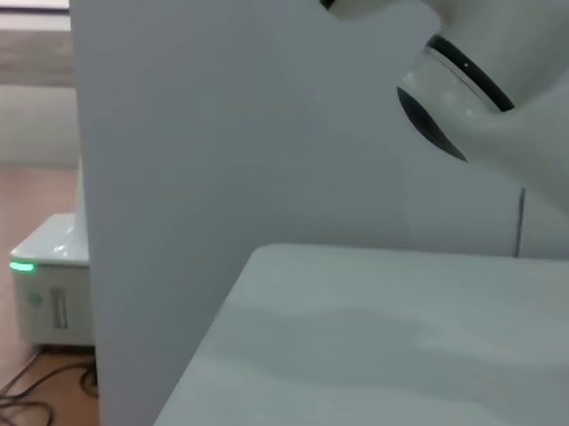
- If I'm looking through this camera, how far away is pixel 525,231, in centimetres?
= 79.1
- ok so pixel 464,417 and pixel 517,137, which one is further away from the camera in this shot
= pixel 464,417
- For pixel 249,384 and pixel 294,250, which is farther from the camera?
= pixel 294,250
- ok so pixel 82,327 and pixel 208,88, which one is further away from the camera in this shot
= pixel 82,327
